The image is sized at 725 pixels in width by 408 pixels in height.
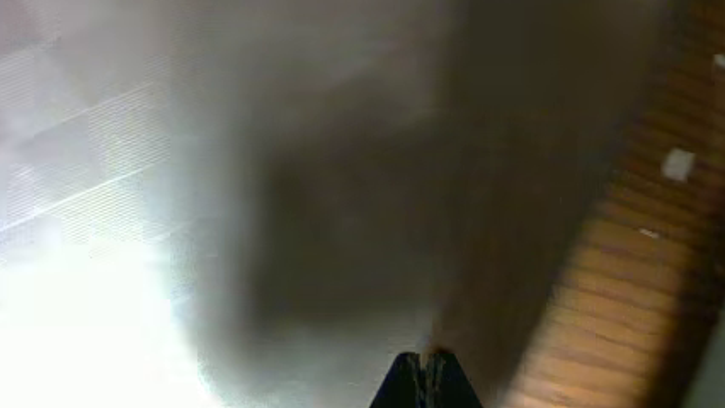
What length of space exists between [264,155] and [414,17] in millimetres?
38

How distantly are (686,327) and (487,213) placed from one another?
5.9 centimetres

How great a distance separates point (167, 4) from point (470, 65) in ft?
0.184

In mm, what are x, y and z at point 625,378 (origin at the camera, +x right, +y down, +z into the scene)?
(62, 41, 125)

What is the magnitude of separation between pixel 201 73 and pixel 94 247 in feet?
0.121

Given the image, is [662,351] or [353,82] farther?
[662,351]

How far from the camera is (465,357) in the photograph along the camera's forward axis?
0.118 metres

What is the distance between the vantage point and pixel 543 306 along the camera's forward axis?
0.389ft

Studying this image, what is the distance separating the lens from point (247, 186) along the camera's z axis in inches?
4.16

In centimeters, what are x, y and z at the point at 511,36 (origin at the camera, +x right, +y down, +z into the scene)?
(3.0, -3.3, 10.7)

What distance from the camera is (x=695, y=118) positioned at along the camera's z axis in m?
0.115

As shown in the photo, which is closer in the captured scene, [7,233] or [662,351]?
[7,233]

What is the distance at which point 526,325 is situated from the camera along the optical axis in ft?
0.390

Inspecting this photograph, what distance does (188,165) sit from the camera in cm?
10.4

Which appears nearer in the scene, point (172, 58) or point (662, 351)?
point (172, 58)

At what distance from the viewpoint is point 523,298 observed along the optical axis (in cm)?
11.8

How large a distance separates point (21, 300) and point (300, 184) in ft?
0.176

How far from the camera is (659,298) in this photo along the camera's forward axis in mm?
122

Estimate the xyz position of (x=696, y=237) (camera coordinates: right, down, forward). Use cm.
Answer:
(7.7, 0.8, 12.0)

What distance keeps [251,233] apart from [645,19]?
3.60 inches

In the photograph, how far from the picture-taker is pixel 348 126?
0.348 feet
